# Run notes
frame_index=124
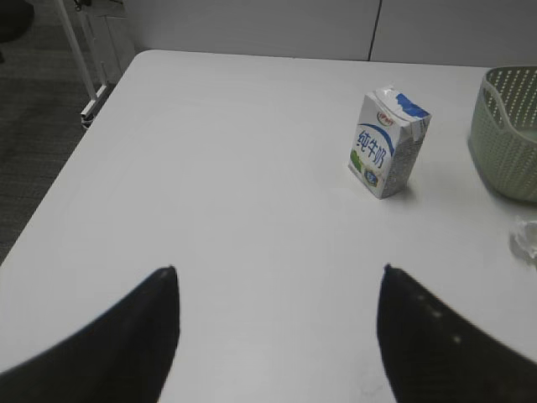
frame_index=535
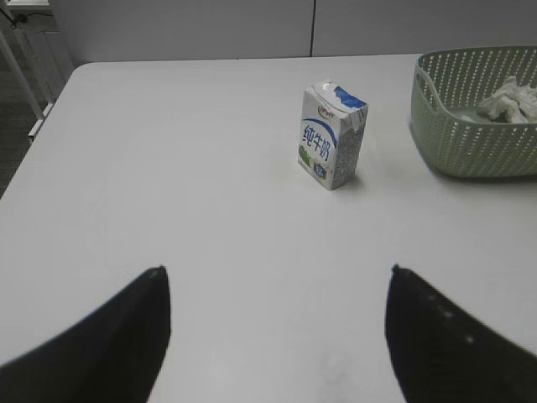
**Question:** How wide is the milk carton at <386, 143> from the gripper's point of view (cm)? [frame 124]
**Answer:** Around 7.4 cm.

